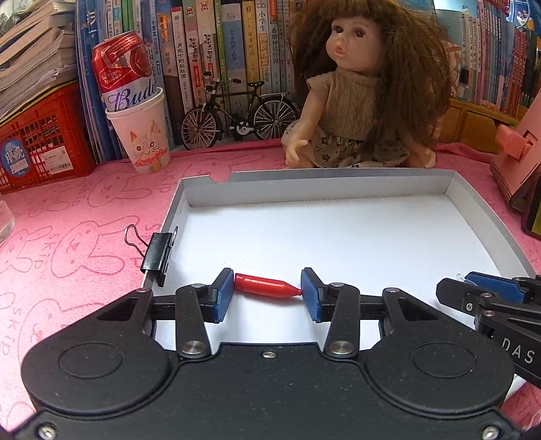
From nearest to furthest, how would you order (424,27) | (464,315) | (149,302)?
(149,302)
(464,315)
(424,27)

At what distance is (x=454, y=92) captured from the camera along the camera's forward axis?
307mm

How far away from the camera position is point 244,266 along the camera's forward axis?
0.187 metres

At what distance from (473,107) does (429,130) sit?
0.215 meters

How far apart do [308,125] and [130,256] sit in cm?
22.7

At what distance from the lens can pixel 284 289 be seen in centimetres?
15.7

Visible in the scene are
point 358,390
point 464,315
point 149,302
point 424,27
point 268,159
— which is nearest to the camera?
point 358,390

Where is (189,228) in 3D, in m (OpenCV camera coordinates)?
(-0.071, 0.014, 0.217)

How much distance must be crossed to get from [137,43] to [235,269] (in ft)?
0.865

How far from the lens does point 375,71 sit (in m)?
0.220

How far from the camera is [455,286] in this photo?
0.127 m

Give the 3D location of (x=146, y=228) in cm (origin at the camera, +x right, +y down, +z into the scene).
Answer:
(-11.9, 1.5, 22.5)

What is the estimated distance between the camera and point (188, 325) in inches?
2.77

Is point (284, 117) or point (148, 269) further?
point (284, 117)

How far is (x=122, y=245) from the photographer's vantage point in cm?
20.8

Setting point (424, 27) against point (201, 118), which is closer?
point (424, 27)

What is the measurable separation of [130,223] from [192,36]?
10.29 inches

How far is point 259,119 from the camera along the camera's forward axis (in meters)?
0.341

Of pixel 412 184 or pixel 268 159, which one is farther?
pixel 268 159

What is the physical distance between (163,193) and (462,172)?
0.418 meters

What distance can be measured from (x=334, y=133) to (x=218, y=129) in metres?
0.158

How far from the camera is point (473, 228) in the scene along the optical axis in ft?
0.676

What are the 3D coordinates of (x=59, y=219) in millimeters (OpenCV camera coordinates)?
(-266, 8, 238)
